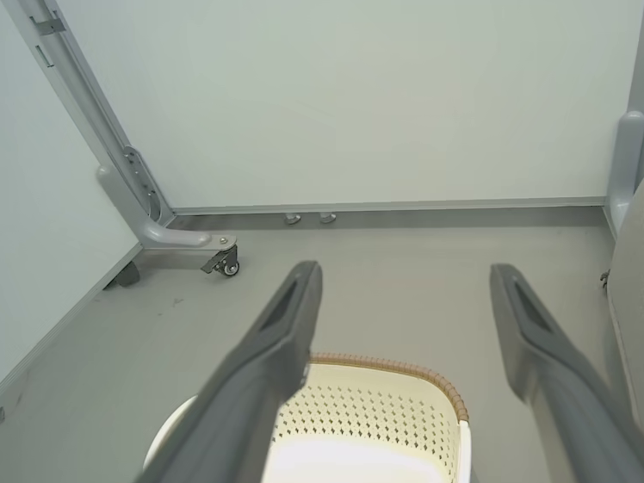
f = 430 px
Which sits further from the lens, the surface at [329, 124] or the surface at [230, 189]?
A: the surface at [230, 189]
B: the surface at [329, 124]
A
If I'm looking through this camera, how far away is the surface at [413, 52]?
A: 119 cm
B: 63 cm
B
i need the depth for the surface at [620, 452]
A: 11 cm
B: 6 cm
B
